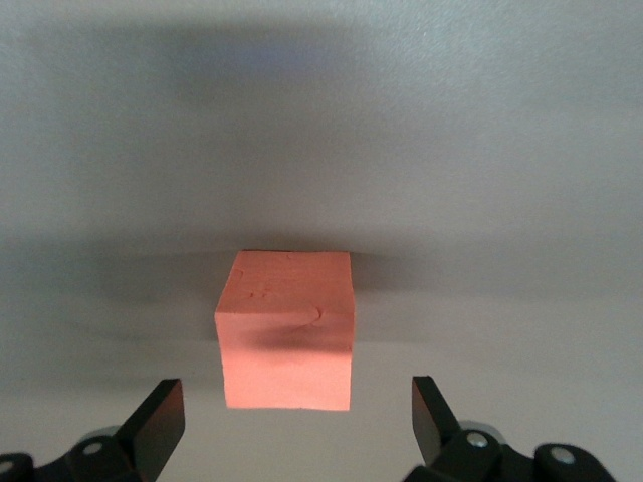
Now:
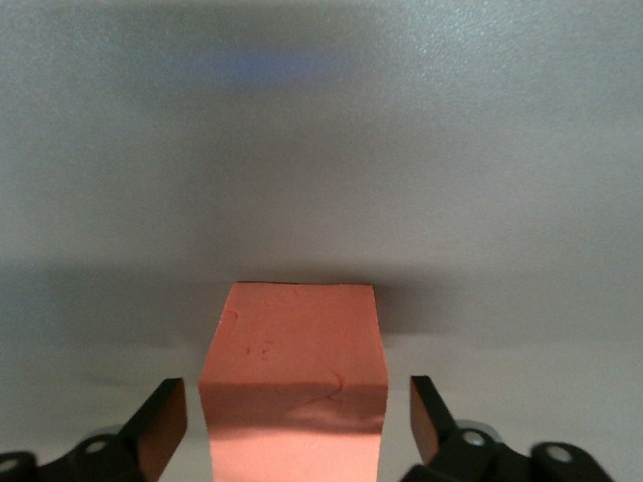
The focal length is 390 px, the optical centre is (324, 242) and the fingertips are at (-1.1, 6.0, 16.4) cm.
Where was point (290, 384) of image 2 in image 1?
[283, 316]
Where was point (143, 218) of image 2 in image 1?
[167, 199]
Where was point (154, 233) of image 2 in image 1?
[176, 211]
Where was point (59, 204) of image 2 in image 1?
[102, 188]
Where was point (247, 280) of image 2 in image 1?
[250, 248]
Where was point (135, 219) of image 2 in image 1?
[161, 200]
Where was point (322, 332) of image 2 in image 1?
[308, 284]
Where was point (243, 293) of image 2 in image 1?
[247, 258]
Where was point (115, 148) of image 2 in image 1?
[148, 142]
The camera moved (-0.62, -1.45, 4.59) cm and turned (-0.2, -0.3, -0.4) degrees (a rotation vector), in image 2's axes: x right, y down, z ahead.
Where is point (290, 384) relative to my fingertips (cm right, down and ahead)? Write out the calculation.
Same point in image 1: (283, 316)
Lens distortion: small
Without the rotation = (283, 316) rotated by (0.2, 0.3, 0.4) degrees = (285, 314)
Disparity in y = 314 - 384 = -70 px
Pixels from centre = 314 - 242 = 72 px
Depth = (focal length * move down - pixels from centre * move ahead) / disparity = (390 * (-1.45) - 72 * 4.59) / (-70) = (-565.5 - 330.48) / (-70) = -895.98 / (-70) = 12.8 cm
Right of the camera = (x - centre x) * depth / focal length = (290 - 324) * 12.8 / 390 = -1.1 cm
Down from the camera = (y - centre y) * depth / focal length = (384 - 242) * 12.8 / 390 = 4.7 cm
Offset = (right, down, depth) - fingertips = (-1.1, 4.7, 12.8) - (-1.1, 6.0, 16.4) = (0.0, -1.3, -3.6) cm
Between the fingers? maybe
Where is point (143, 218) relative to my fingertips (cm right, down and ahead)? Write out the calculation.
Same point in image 1: (167, 199)
Lens distortion: small
Without the rotation = (167, 199) rotated by (0.2, 0.3, 0.4) degrees = (170, 197)
Disparity in x = 170 - 143 = 27 px
Pixels from centre = 170 - 324 = -154 px
Depth = (focal length * move right - pixels from centre * move ahead) / disparity = (390 * (-0.62) - (-154) * 4.59) / 27 = (-241.8 - (-706.86)) / 27 = 465.06 / 27 = 17.2 cm
Right of the camera = (x - centre x) * depth / focal length = (143 - 324) * 17.2 / 390 = -8.0 cm
Down from the camera = (y - centre y) * depth / focal length = (218 - 242) * 17.2 / 390 = -1.1 cm
Offset = (right, down, depth) - fingertips = (-8.0, -1.1, 17.2) - (-1.1, 6.0, 16.4) = (-6.9, -7.1, 0.8) cm
Between the fingers? no
